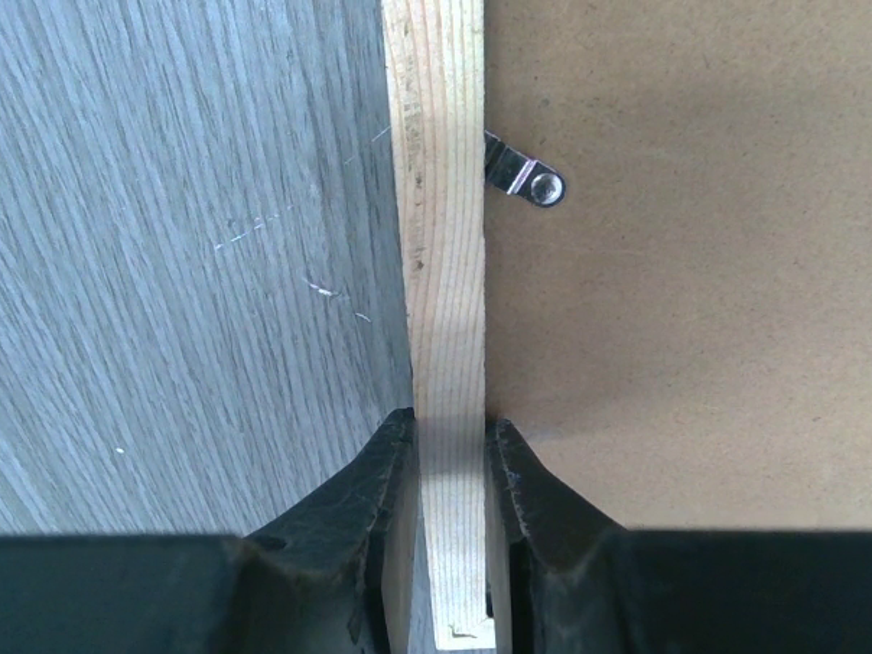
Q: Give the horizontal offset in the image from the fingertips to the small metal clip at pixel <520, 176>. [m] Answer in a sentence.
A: For the fingers to line up with the small metal clip at pixel <520, 176>, the hand should shift 0.013 meters to the right.
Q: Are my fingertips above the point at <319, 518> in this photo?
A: Yes.
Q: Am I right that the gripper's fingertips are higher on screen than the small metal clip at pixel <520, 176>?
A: No.
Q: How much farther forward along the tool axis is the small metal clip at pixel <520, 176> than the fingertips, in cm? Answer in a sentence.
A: Along the tool axis, the small metal clip at pixel <520, 176> sits beyond the tool tip by 1.7 centimeters.
